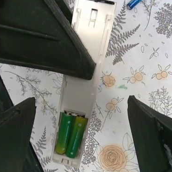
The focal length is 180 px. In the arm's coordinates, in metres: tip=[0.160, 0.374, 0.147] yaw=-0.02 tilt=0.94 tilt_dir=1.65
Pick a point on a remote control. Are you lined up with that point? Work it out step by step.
Remote control: at (91, 30)
Going straight down, the gripper lands at: (81, 102)
Offset right in the picture ≈ 0.010 m
Offset up in the picture ≈ 0.051 m
Picture right, in the arm's axes = (cos(yaw), sin(yaw)) = (cos(-0.02), sin(-0.02)) = (1.000, -0.020)
Picture up, in the arm's axes = (-sin(yaw), cos(yaw)) = (0.020, 1.000)
Move = offset right × picture right + offset up × picture up = 0.010 × (1.000, -0.020) + 0.051 × (0.020, 1.000) = (0.011, 0.051) m
Target = tip + move = (0.160, 0.374) + (0.011, 0.051) = (0.171, 0.425) m
Length of the move = √(0.011² + 0.051²) = 0.052 m
Lined up (within 0.02 m)? 0.052 ≥ 0.02, so no
